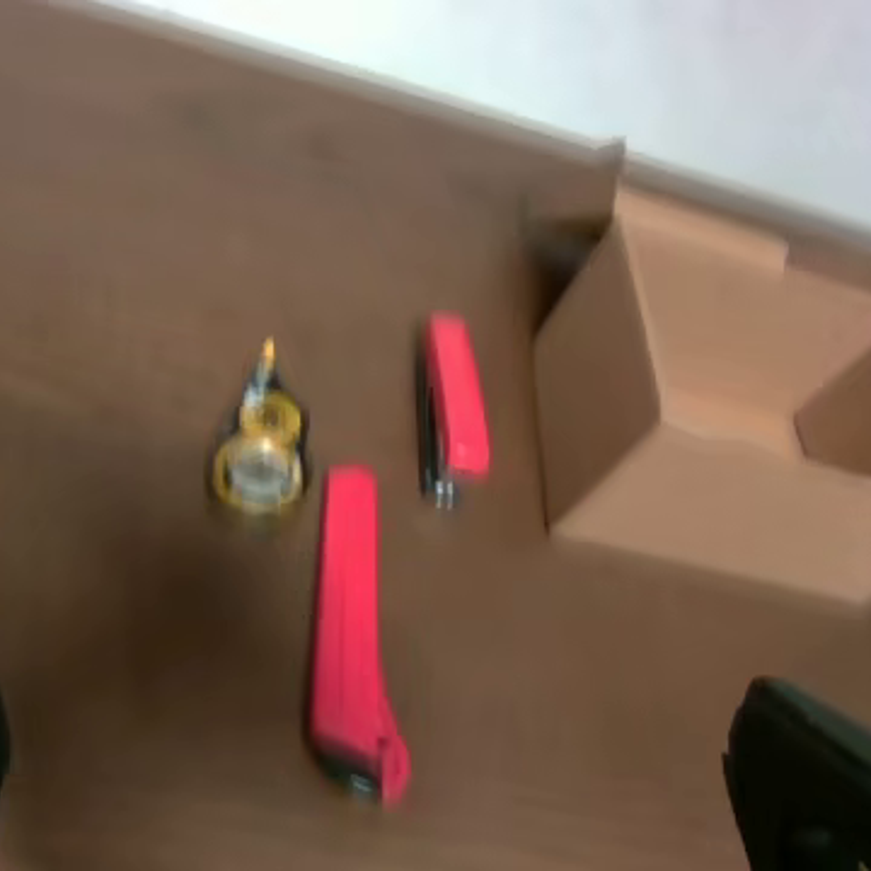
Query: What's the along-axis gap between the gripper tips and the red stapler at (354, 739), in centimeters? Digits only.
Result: 14.1
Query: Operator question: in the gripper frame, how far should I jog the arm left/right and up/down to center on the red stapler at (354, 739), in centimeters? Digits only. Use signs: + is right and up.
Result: [-0.3, -15.6]
